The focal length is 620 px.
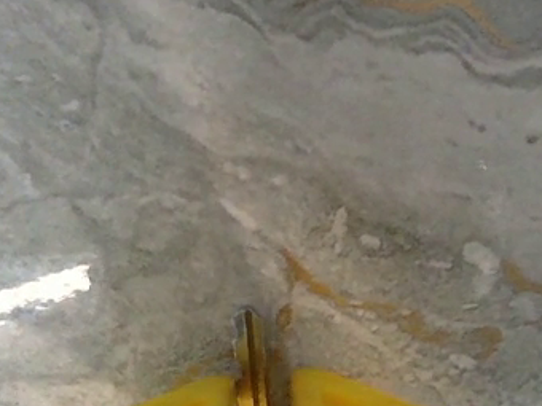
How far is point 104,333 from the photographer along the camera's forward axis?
0.09 metres

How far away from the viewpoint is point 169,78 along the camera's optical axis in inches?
3.05

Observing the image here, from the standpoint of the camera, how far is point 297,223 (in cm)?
8.6

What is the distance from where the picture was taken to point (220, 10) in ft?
0.24

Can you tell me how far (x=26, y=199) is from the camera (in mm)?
83

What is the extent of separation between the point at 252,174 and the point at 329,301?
2.2 centimetres

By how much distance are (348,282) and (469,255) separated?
17mm

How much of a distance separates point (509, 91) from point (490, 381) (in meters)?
0.04

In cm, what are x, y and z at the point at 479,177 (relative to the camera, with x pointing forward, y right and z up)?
(8.4, 2.8, 0.3)

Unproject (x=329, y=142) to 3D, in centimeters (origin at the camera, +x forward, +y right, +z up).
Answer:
(8.1, 0.8, 0.8)

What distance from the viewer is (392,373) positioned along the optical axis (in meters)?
0.10

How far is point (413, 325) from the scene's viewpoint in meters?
0.09

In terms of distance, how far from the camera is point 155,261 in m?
0.09

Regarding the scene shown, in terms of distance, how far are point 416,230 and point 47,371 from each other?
0.06 m

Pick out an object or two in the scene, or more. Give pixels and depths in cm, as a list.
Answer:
- brass key (251, 378): 9.4 cm
